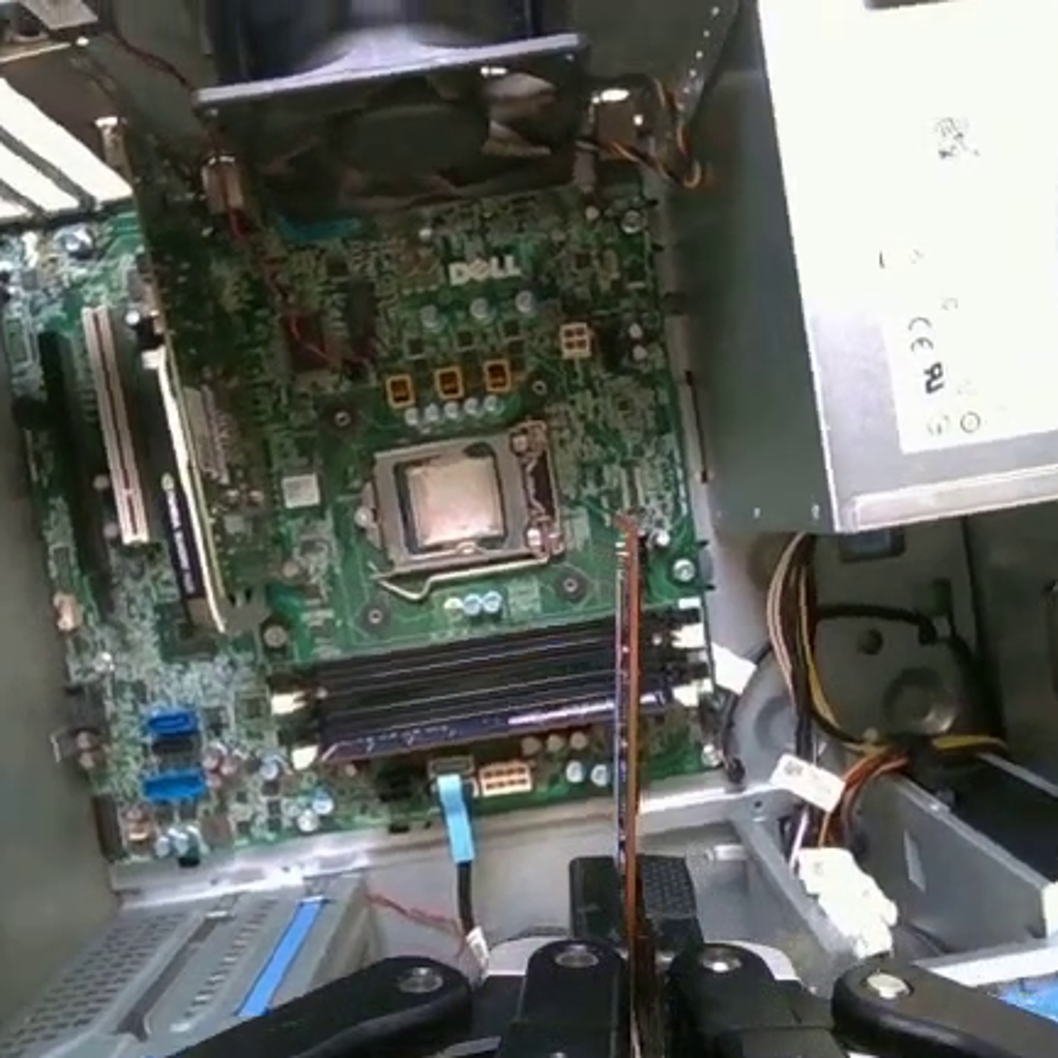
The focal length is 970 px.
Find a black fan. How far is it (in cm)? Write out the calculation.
Pixel: (365, 103)
Opposite edges: (204, 108), (585, 108)
Apparent size = 585 - 204 = 381 px
Real size: about 9.5 cm
Distance from the camera = focal length * real size / apparent size = 970 * 9.5 / 381 = 24.2 cm
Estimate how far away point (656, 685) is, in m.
0.354
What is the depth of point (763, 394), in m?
0.270
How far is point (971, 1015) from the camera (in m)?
0.102
